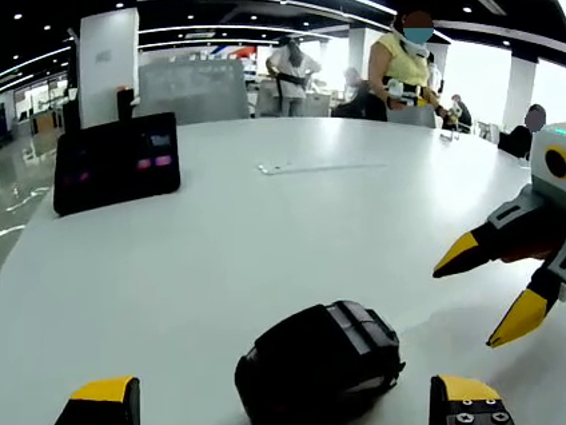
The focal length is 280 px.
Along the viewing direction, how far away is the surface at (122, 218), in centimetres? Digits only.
36.8

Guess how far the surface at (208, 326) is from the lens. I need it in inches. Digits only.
8.4

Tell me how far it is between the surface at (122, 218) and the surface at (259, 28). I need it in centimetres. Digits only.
683.2

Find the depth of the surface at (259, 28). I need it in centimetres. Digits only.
562.6

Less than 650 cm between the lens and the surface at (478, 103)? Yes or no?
yes

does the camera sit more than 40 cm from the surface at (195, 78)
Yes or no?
yes

